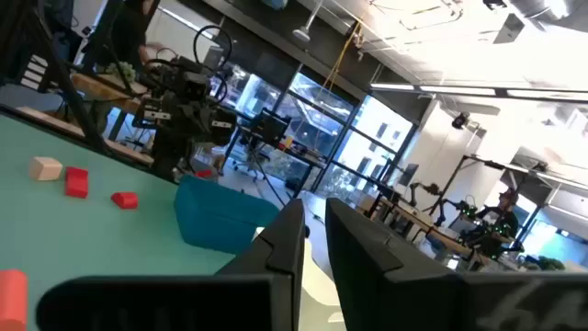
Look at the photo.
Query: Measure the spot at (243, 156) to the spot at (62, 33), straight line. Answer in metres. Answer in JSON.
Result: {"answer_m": 3.042}
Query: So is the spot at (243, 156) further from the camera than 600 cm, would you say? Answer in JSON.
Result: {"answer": false}
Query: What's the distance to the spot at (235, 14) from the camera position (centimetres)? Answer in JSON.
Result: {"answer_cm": 397.7}
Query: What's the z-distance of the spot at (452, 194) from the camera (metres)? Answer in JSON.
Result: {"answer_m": 3.919}
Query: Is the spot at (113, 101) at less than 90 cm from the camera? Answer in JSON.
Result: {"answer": false}
